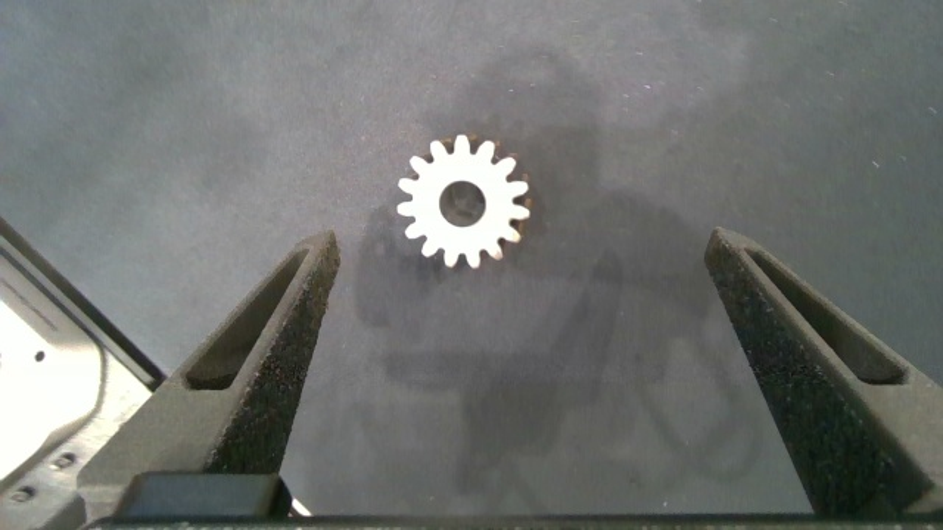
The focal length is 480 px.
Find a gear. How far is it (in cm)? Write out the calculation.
Pixel: (460, 167)
Endpoints: (464, 136), (464, 253)
Apparent size = 253 - 136 = 117 px
Physical size ~ 3.7 cm
Depth = focal length * physical size / apparent size = 480 * 3.7 / 117 = 15.2 cm
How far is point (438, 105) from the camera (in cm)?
16.6
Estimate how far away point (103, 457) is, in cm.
6.6
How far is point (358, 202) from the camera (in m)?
0.180
